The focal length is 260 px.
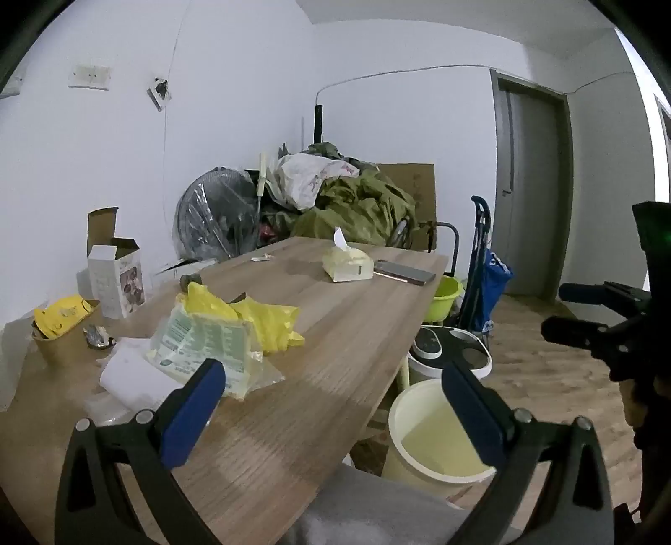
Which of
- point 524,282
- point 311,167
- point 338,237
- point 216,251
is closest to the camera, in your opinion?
point 338,237

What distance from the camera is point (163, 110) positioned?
0.614 m

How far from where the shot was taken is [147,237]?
0.717 metres

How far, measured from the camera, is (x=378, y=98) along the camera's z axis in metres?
1.763

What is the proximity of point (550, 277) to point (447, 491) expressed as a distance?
108.86 inches

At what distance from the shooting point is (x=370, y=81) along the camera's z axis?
1.717 metres

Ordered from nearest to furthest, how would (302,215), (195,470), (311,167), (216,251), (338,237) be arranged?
(195,470) → (338,237) → (216,251) → (302,215) → (311,167)

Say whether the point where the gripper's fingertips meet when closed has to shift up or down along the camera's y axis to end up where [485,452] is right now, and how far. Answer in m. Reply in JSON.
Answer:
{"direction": "down", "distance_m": 0.021}

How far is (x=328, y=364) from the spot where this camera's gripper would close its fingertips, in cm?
19.8

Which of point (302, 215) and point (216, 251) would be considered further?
point (302, 215)

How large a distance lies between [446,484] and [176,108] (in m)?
1.277

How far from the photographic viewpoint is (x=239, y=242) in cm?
90.9

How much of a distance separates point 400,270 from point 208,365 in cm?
56.3

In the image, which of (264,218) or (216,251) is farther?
(264,218)

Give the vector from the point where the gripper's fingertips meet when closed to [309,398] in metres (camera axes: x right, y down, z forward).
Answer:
(-0.024, 0.087, 0.128)

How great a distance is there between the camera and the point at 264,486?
15.7cm

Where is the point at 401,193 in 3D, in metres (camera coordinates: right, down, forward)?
(0.409, -0.534, 1.389)

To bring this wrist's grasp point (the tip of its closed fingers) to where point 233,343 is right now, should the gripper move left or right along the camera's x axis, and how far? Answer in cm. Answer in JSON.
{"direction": "left", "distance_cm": 9.9}

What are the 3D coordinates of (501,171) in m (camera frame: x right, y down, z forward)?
(1.594, -1.075, 1.848)

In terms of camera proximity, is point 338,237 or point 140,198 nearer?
point 338,237

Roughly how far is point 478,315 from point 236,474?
1.485 m

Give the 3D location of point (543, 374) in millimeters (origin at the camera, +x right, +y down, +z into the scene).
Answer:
(1303, 544, 1108)

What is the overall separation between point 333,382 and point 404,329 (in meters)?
0.160

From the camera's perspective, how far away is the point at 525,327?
162.3 centimetres

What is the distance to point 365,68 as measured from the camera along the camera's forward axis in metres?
1.683

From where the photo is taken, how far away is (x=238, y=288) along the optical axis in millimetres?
550

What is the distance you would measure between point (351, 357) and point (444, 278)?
4.088ft
